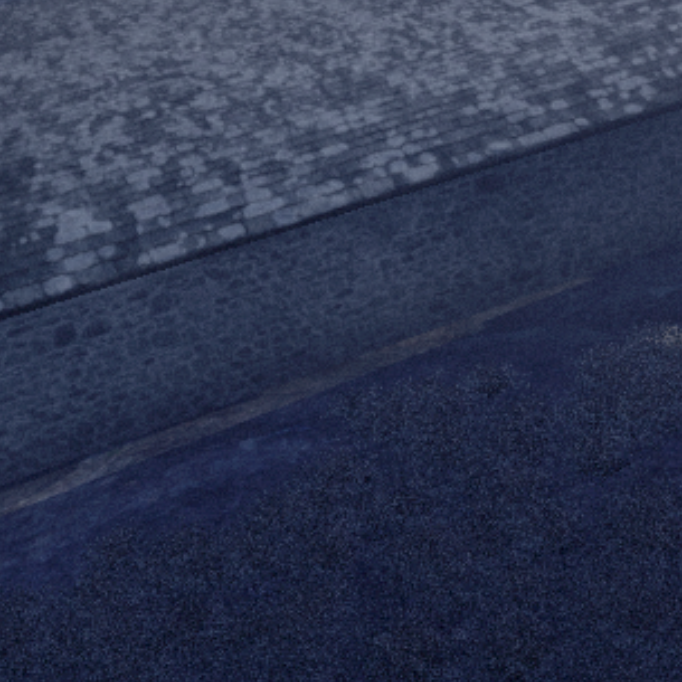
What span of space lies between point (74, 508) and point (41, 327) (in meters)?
3.12

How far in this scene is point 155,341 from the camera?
40.2ft

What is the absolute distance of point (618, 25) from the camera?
1630 centimetres

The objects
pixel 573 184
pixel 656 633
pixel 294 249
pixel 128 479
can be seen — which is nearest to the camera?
pixel 656 633

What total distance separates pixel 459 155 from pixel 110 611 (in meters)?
10.1

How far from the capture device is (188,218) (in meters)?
12.4

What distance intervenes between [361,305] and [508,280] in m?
3.20

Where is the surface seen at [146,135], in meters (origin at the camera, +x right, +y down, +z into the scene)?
(-3.76, -3.94, 13.34)

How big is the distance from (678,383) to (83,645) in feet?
25.4

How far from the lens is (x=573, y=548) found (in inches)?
286

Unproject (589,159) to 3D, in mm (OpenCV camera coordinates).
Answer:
(4865, -3623, 14789)

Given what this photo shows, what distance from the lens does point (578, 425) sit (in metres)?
9.05

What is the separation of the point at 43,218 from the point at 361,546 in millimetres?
8258

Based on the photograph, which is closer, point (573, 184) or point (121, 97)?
point (121, 97)

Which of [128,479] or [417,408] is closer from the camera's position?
[417,408]

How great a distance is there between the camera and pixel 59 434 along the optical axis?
39.2 feet

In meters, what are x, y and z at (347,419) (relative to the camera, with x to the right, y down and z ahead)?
(0.05, 1.16, 10.73)

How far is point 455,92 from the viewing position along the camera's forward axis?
14.7 meters

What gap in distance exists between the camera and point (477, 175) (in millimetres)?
13941

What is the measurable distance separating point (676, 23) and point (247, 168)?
10.4 metres

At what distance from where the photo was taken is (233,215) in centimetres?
1249

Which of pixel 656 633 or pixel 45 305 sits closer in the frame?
pixel 656 633

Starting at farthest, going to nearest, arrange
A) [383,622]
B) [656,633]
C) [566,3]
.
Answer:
[566,3] > [383,622] > [656,633]
